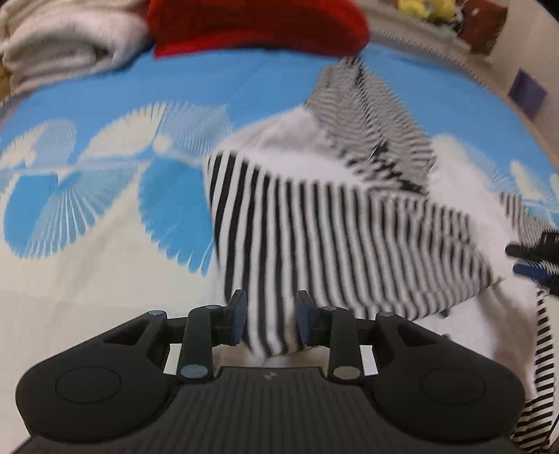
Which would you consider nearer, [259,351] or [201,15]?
[259,351]

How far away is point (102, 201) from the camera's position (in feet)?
0.95

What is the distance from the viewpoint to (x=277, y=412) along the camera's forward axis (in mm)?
46

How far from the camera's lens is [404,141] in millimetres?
391

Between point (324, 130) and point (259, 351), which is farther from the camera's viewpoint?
point (324, 130)

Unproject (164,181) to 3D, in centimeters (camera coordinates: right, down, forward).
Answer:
(-14.0, -6.6, 31.2)

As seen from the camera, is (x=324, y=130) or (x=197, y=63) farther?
(x=197, y=63)

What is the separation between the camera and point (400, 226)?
0.30 metres

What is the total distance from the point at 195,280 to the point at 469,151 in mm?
607

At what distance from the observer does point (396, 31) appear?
84.1 cm

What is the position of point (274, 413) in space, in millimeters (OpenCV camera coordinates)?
(0, 39, 46)

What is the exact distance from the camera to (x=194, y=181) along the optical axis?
1.042ft

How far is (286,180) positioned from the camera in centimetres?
31.8

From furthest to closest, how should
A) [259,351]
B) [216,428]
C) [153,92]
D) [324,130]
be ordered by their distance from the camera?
[153,92] > [324,130] > [259,351] > [216,428]

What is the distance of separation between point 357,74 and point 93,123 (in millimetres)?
573

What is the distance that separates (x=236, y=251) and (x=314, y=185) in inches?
5.27

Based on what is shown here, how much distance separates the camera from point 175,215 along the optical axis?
11.37 inches

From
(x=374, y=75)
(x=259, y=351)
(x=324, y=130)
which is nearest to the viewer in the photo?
(x=259, y=351)

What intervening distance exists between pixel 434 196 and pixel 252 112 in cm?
32.7

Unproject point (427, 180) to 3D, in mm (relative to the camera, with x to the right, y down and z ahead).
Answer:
(250, -84, 357)

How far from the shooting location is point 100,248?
0.26 meters

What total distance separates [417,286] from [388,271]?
4.2 cm

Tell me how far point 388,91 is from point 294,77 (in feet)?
0.71
